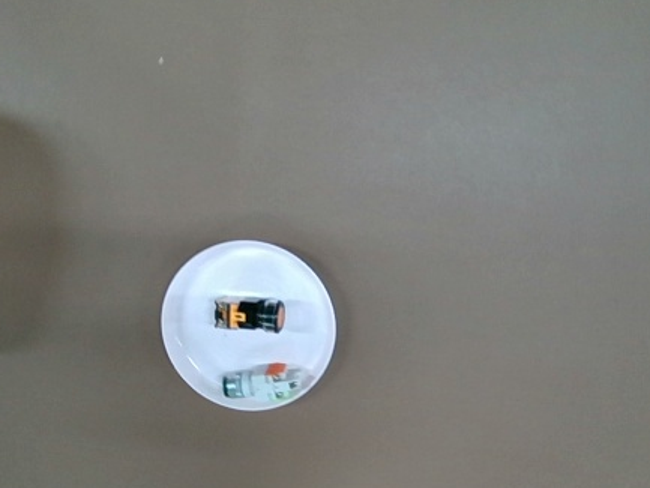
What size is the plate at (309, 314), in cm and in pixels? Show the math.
True size ≈ 18.4 cm
Edges: (161, 325), (335, 325)
Size in the image = 335 − 161 = 174 px
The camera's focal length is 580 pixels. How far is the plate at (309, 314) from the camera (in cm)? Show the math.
Depth = focal length × true size ÷ size in the image = 580 × 18.4 ÷ 174 = 61.3 cm
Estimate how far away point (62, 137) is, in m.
0.59
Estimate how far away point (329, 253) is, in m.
0.61
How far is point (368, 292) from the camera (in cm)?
61.7
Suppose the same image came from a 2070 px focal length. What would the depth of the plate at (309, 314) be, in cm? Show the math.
Depth = focal length × true size ÷ size in the image = 2070 × 18.4 ÷ 174 = 218.9 cm
